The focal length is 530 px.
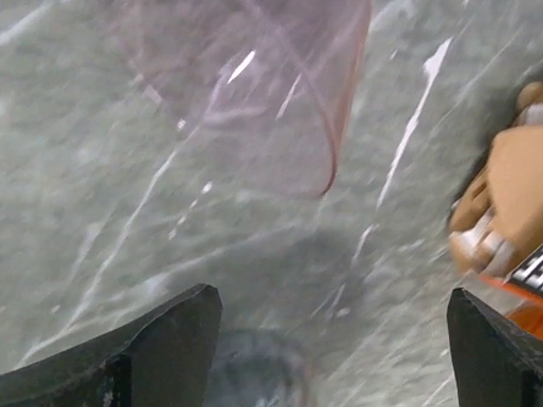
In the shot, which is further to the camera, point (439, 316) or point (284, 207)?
point (439, 316)

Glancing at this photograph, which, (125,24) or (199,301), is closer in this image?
(199,301)

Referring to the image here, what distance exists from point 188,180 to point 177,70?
53mm

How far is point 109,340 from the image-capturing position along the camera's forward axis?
104mm

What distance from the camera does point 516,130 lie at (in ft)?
0.896

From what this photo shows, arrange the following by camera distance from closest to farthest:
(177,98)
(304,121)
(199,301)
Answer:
(199,301)
(177,98)
(304,121)

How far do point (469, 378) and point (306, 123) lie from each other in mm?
178

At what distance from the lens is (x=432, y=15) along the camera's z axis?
26.4cm

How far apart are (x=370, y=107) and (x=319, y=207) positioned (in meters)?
0.062

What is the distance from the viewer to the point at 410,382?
393 mm

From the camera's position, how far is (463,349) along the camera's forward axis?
121 mm

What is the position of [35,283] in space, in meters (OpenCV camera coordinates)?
(-0.110, 0.039, 0.268)

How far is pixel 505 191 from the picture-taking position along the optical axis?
0.287 meters

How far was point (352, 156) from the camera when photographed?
0.288 meters

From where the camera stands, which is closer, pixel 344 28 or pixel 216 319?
pixel 216 319

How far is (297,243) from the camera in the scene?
0.991 ft

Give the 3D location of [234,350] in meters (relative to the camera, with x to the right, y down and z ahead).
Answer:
(-0.020, 0.085, 0.306)

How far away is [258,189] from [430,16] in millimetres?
125

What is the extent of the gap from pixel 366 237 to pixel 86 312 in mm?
159

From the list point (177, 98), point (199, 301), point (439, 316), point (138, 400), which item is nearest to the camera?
point (138, 400)

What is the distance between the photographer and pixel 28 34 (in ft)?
0.726

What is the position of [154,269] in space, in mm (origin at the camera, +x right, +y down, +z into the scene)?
(-59, 35, 283)

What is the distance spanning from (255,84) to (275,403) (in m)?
0.164
